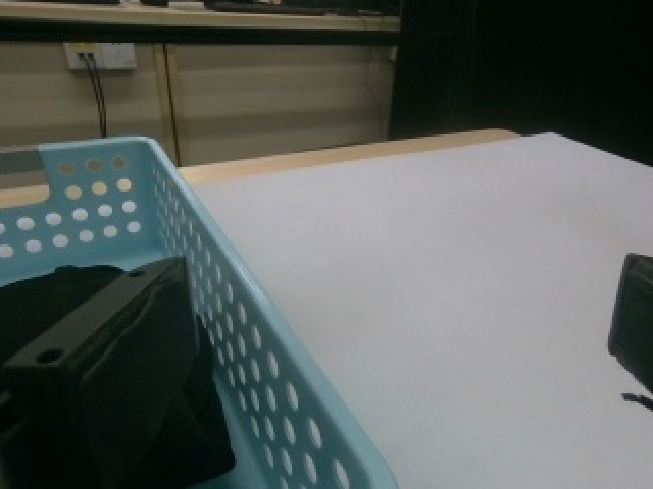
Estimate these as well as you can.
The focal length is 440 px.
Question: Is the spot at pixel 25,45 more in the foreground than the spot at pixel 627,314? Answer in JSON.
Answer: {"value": false}

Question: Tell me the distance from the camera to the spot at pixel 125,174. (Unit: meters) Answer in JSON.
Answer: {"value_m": 0.303}

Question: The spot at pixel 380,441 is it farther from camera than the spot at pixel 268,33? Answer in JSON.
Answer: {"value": false}

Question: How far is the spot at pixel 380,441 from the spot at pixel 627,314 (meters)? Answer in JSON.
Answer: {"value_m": 0.150}

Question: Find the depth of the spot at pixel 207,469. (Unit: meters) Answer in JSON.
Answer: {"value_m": 0.183}

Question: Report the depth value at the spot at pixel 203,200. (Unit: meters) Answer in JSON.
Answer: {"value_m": 0.417}

